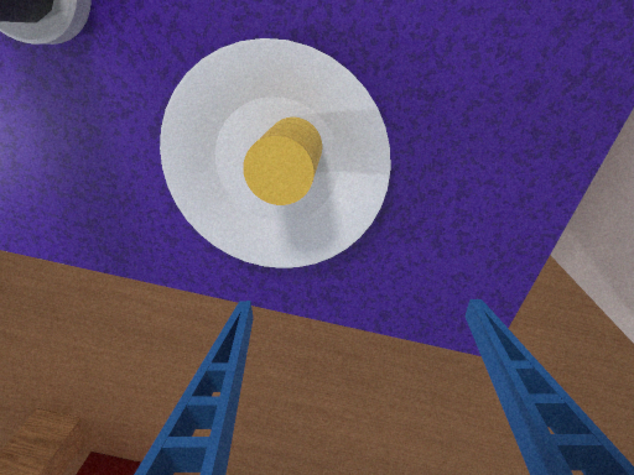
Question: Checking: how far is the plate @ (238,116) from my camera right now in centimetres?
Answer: Its depth is about 31.8 centimeters.

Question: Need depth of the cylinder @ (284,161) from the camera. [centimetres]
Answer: The depth is 25.4 centimeters.

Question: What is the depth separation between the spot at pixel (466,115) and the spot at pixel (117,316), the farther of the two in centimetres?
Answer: I'd say 128.4 centimeters.

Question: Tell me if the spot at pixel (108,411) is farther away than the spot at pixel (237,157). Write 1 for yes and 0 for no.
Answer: 1

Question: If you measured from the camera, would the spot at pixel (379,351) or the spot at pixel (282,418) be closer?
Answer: the spot at pixel (379,351)

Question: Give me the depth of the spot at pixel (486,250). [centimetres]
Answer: Close to 35.7 centimeters.

